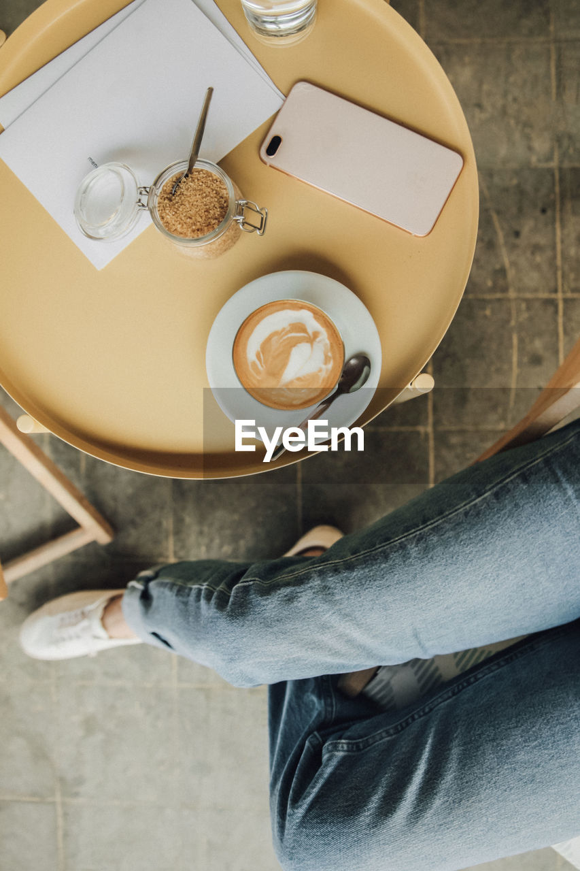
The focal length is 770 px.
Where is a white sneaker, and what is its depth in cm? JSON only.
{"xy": [70, 626], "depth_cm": 96.2}
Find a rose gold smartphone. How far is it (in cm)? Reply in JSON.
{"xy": [362, 158], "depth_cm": 65.9}
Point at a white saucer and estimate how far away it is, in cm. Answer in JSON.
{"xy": [310, 292], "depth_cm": 65.3}
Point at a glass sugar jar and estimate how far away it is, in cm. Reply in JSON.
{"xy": [170, 214], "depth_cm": 62.7}
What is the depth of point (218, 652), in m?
0.720
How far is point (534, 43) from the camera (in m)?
1.008
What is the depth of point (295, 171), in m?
0.661
